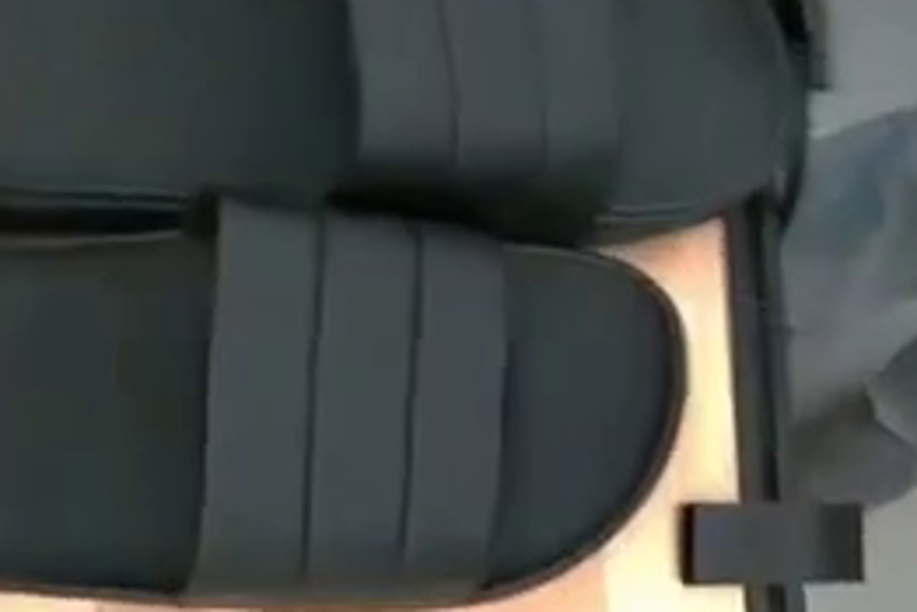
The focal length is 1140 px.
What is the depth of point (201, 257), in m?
0.28
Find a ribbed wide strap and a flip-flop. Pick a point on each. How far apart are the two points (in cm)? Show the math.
Ribbed wide strap: pixel (355, 375), depth ≈ 26.1 cm
Flip-flop: pixel (295, 410), depth ≈ 25.5 cm
Difference across the image ≈ 1.5 cm
Depth difference = 26.1 − 25.5 = 0.6 cm
Total distance = √(difference across the image² + depth difference²) = √(1.5² + 0.6²) = 1.6 cm
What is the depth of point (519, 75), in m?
0.28
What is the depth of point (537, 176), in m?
0.29
